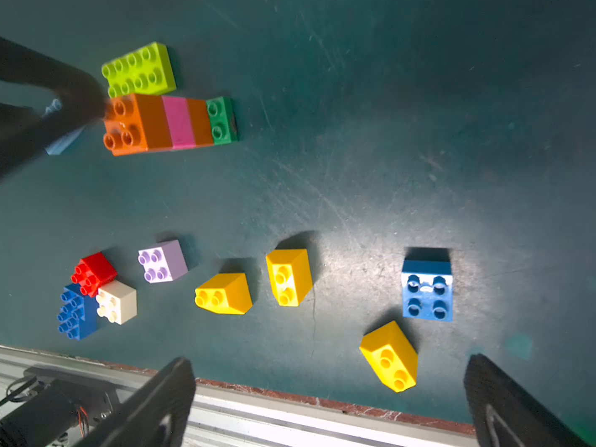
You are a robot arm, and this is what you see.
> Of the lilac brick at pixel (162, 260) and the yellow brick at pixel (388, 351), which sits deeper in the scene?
The lilac brick lies farther out.
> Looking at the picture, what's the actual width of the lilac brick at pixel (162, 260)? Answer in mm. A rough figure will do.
Something like 39 mm.
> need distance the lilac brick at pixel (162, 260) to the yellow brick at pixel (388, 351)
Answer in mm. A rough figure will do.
I'd say 212 mm.
